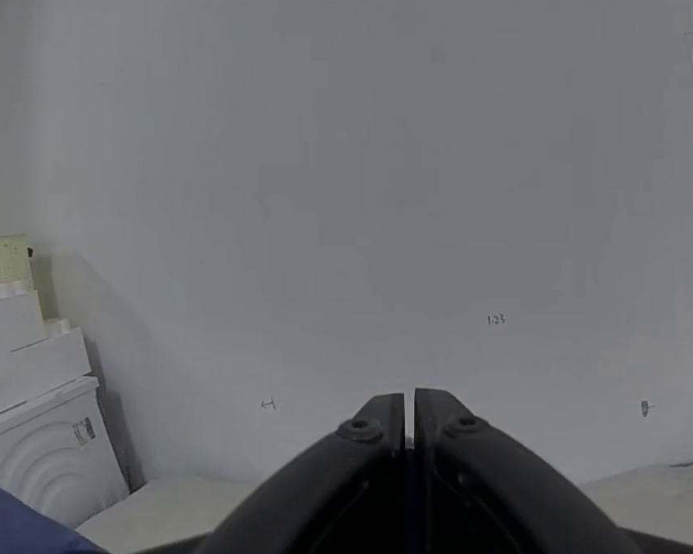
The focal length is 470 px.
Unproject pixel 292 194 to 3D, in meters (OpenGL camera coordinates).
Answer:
(-0.138, 0.205, -1.156)

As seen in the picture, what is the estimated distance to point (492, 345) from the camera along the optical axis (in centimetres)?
105.5

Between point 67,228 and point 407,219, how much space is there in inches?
48.45

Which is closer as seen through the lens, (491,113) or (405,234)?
(491,113)

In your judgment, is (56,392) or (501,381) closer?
(501,381)

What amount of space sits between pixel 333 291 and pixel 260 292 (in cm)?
20.9

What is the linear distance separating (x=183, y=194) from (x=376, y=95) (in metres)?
0.622

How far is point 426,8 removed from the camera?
37.97 inches

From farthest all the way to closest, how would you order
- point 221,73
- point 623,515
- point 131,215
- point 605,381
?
point 131,215, point 221,73, point 605,381, point 623,515

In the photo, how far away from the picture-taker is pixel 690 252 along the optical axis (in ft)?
2.819

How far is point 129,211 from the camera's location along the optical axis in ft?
4.491

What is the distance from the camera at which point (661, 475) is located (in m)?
0.902

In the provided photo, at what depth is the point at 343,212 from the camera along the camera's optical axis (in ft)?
3.672

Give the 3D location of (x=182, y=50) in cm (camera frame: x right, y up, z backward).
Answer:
(-50.1, 63.8, -120.8)

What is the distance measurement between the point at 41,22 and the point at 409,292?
5.837 ft

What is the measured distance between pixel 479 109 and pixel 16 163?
5.858 ft

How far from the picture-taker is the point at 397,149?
1048mm

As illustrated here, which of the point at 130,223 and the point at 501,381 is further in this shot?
the point at 130,223

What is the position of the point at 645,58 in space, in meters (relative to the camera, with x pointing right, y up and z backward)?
(0.671, 0.478, -0.815)

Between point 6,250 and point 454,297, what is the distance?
56.09 inches

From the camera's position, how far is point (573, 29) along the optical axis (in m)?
0.861

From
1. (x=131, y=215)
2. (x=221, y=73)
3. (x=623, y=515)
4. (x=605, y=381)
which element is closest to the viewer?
(x=623, y=515)

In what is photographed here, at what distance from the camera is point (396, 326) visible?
1.125m
